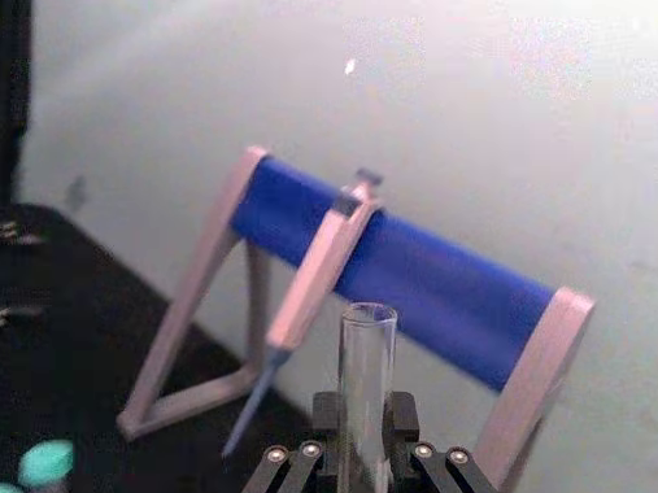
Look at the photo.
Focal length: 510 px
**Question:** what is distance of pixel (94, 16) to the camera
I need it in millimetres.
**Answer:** 759 mm

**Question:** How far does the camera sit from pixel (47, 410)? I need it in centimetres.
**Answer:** 46.2 cm

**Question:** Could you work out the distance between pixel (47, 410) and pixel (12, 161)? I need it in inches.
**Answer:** 25.8 in

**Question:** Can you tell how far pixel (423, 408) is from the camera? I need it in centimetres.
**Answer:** 47.5 cm

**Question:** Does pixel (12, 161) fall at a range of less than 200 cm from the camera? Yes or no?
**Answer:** Yes

